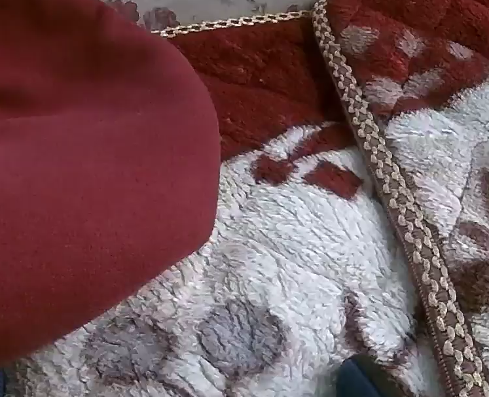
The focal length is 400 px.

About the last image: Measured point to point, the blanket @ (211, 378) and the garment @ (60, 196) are 6.2 centimetres apart.
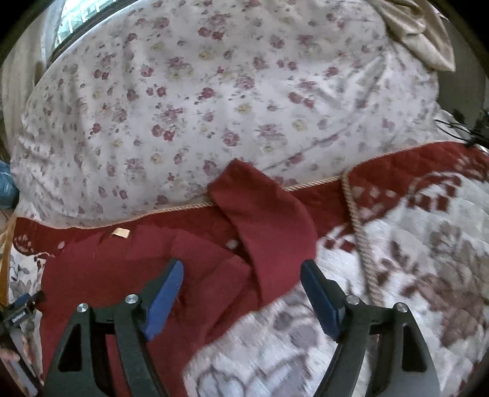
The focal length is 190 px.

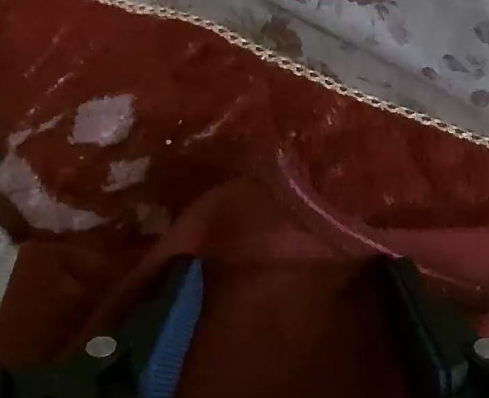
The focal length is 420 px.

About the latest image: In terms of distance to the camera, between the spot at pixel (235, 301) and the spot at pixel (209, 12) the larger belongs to the spot at pixel (209, 12).
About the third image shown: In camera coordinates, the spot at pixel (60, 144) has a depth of 16.3 centimetres.
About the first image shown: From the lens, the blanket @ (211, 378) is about 9.8 centimetres away.
